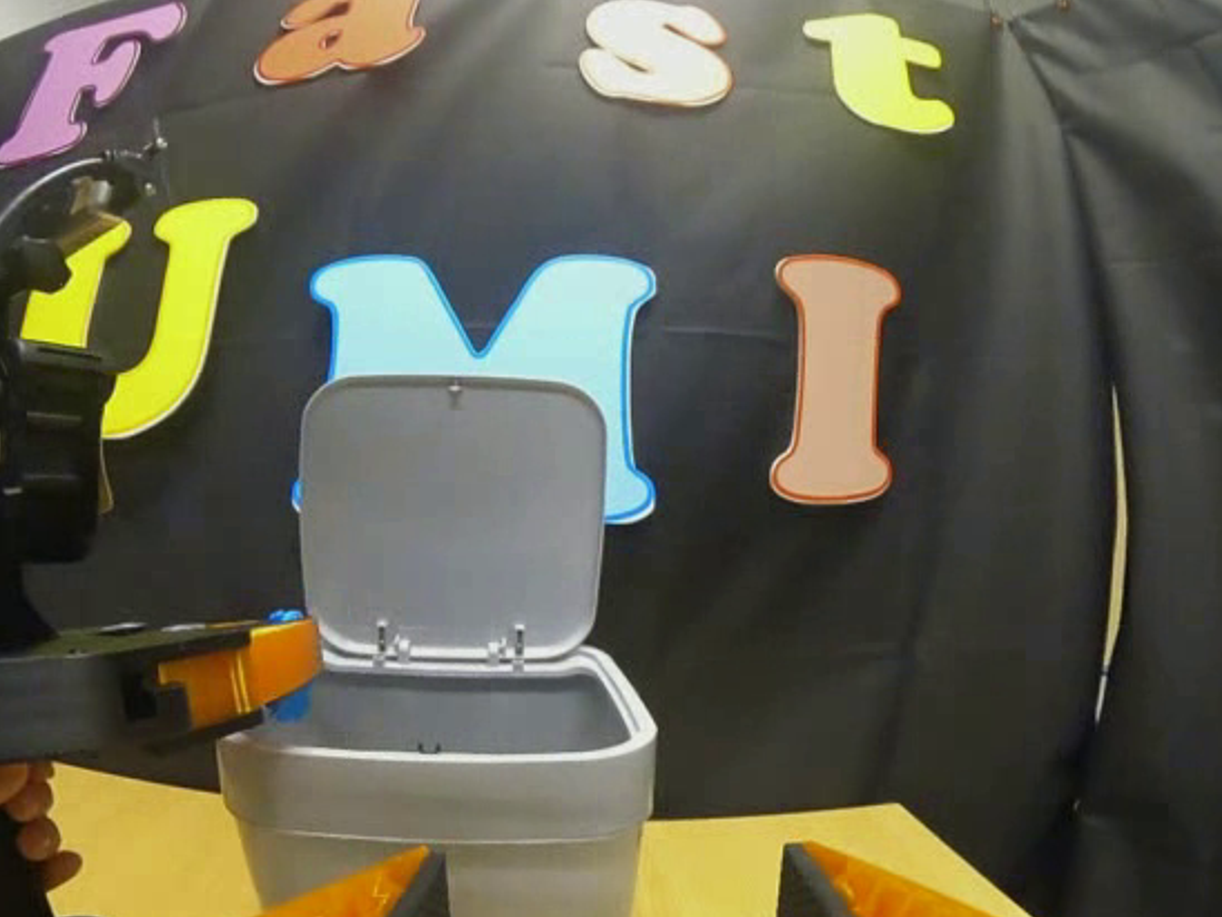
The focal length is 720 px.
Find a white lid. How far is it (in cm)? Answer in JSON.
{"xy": [453, 460], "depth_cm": 41.4}
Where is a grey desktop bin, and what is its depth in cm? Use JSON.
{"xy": [453, 572], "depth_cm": 43.4}
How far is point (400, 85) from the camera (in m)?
0.591
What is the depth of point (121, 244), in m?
0.566
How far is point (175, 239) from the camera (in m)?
0.575
